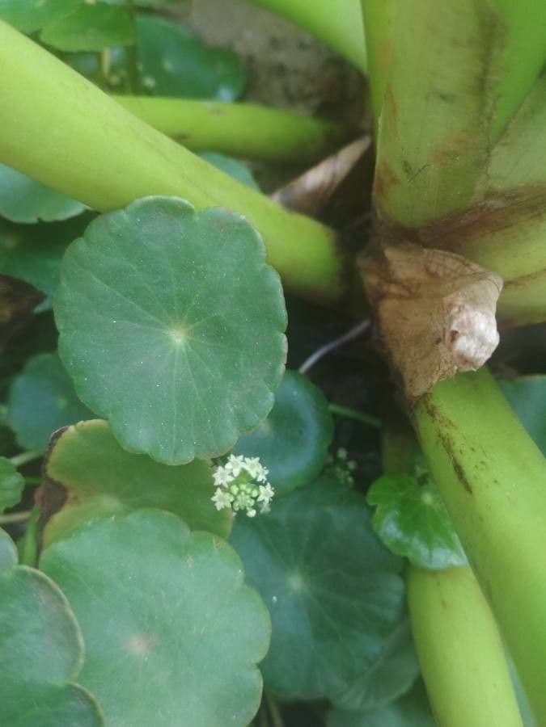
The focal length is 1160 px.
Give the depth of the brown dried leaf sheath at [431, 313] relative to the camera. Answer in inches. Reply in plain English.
The brown dried leaf sheath at [431, 313] lies at roughly 9.0 in from the camera.

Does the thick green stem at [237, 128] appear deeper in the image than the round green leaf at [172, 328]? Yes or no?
yes

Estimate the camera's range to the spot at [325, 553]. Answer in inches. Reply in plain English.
The distance from the camera to the spot at [325, 553] is 9.9 in.

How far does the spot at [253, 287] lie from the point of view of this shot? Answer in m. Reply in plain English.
The camera sees the spot at [253, 287] at a depth of 0.214 m.

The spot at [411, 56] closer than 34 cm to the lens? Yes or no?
yes

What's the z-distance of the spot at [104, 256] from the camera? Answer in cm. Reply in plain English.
In this image, the depth of the spot at [104, 256] is roughly 21.3 cm.

